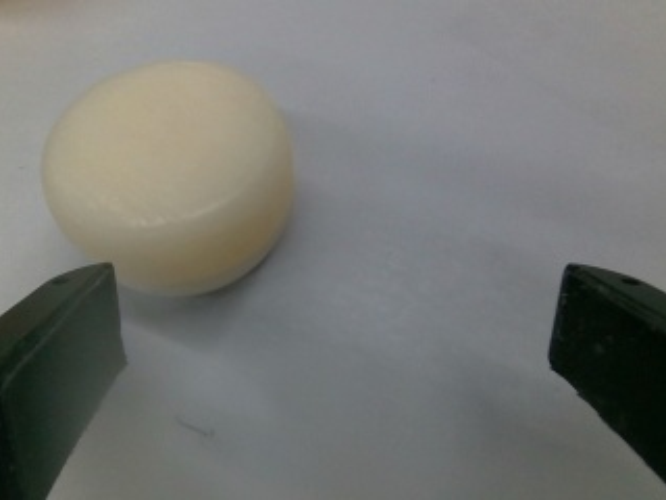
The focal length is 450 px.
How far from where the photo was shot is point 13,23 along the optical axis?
0.190 meters

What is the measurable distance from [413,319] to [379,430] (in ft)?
0.104

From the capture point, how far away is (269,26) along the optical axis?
0.625ft

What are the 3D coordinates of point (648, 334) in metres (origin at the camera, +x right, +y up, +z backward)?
(0.048, -0.013, -0.073)

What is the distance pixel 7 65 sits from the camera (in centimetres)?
17.7

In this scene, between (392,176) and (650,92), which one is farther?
(650,92)

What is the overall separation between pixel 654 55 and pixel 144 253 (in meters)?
0.201

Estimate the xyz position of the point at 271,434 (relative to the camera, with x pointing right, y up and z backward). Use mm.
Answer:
(-16, -47, -115)

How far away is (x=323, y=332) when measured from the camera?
5.05 inches

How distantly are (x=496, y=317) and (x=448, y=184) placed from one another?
0.047 meters

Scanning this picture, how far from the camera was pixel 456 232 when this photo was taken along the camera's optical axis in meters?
0.145

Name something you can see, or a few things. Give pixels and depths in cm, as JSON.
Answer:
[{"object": "puck", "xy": [169, 173], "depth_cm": 10.7}]

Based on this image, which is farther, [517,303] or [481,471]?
[517,303]

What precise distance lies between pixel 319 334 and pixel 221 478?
0.044m

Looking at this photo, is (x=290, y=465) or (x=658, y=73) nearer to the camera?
(x=290, y=465)

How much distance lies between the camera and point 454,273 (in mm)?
138

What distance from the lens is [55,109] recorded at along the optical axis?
166 millimetres

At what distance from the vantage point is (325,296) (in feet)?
0.437
